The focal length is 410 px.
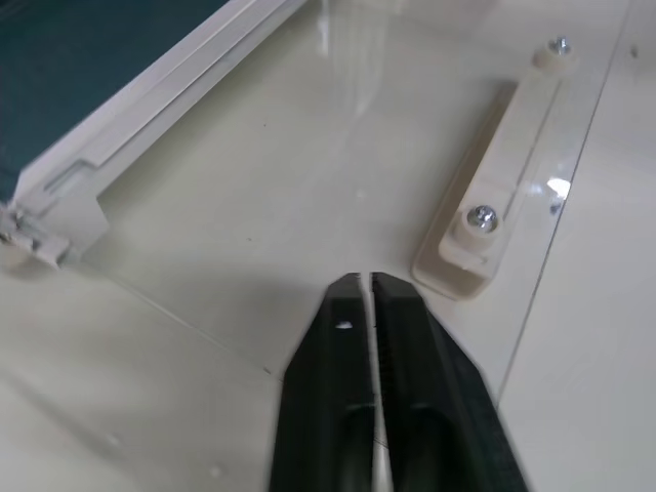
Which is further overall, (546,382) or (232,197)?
(232,197)

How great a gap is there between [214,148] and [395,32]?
121 mm

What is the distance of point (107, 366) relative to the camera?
0.425ft

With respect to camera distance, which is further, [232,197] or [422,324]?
[232,197]

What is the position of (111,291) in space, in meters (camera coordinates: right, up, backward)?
(-0.076, -0.015, -0.140)

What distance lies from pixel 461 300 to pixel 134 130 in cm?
12.8

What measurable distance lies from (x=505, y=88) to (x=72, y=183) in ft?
0.62

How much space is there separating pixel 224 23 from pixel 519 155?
128 mm

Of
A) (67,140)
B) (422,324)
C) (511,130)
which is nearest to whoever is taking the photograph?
(422,324)

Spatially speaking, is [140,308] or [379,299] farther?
[140,308]

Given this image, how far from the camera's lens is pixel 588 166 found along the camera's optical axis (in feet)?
0.55

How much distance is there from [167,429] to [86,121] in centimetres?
9.9

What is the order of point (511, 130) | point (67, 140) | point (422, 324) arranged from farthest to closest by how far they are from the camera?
1. point (511, 130)
2. point (67, 140)
3. point (422, 324)

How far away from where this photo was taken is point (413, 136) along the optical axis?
0.588 feet

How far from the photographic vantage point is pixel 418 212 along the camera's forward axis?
0.16 meters

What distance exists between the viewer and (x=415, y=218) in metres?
0.16

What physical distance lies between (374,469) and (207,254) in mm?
105

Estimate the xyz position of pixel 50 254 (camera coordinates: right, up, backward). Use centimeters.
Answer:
(-8.6, -0.2, -12.4)

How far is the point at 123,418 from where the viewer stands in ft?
0.40

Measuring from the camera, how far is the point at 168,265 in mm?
146

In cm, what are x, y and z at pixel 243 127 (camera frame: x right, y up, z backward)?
(-3.8, 5.5, -18.2)

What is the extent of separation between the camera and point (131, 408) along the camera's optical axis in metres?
0.12

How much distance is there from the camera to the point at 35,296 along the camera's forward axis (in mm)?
140
